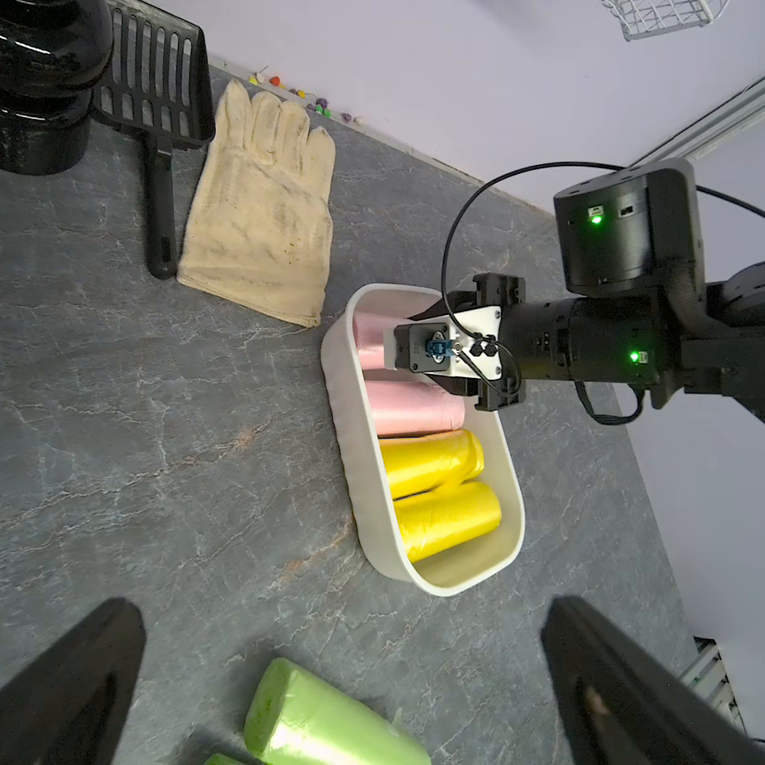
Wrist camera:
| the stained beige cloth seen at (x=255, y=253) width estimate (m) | 0.135 |
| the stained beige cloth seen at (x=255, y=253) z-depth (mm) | 391 |
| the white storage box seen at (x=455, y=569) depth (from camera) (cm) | 35.9 |
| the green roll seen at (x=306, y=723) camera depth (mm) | 261 |
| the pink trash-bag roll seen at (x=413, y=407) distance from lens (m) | 0.384 |
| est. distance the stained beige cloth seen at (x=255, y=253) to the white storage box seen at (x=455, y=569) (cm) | 31.1 |
